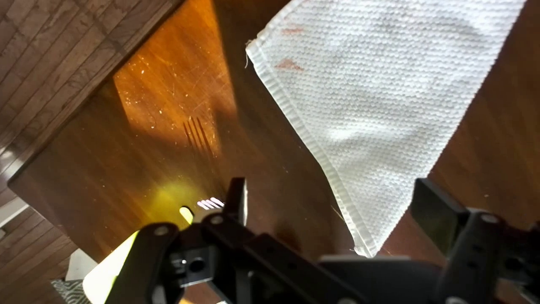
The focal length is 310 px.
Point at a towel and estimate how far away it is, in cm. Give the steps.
Pixel: (379, 84)
Endpoints: (271, 20), (453, 133)
Span in pixels = sqrt((453 - 271)^2 + (133 - 20)^2) = 214 px
Physical span ≈ 18.9 cm
Depth = focal length * physical span / span in pixels = 310 * 18.9 / 214 = 27.4 cm
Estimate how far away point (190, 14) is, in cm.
27.7
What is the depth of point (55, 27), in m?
1.133
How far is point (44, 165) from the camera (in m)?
0.391
